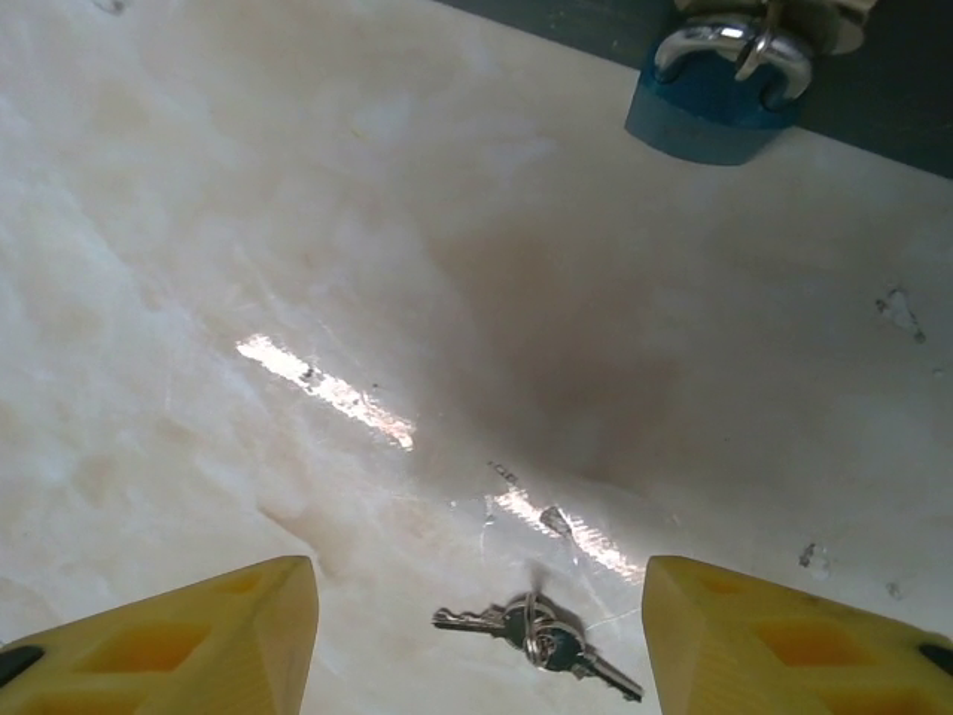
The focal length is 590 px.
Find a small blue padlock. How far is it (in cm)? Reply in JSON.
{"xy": [722, 82], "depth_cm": 8.6}
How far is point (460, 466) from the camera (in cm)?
13.5
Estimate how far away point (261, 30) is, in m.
0.126
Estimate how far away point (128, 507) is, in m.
0.155
